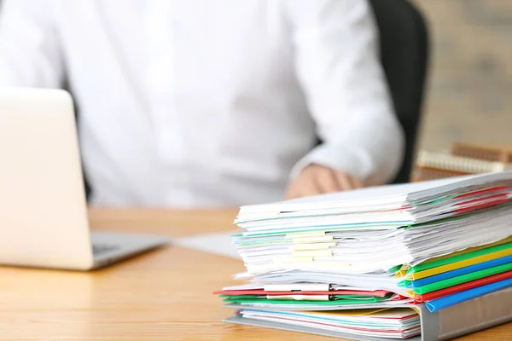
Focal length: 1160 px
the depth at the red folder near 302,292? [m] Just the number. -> 1.367
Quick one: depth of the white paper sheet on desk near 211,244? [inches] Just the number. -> 72.6
